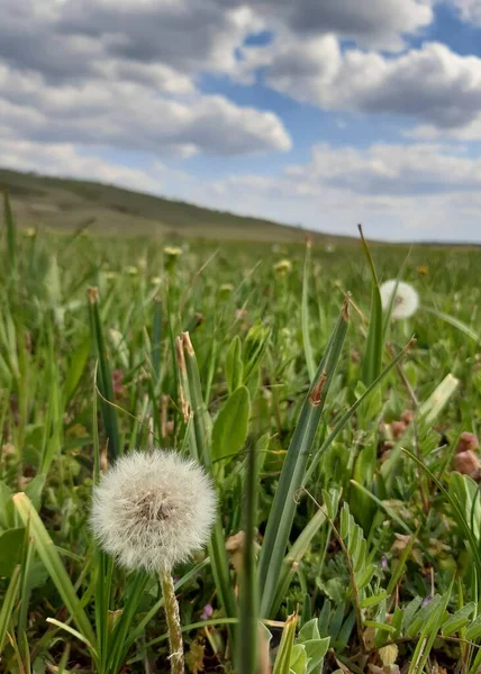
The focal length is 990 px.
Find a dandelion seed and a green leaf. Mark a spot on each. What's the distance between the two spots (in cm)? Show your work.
Dandelion seed: pixel (153, 510), depth ~ 32.0 cm
Green leaf: pixel (298, 466), depth ~ 34.1 cm
Gap across the image ~ 5.0 cm
Depth gap = 34.1 - 32.0 = 2.1 cm
Straight-line distance = sqrt(gap across the image**2 + depth gap**2) = sqrt(5.0**2 + 2.1**2) = 5.4 cm
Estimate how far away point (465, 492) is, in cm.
41.5
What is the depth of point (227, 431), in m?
0.413
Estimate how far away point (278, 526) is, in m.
0.337
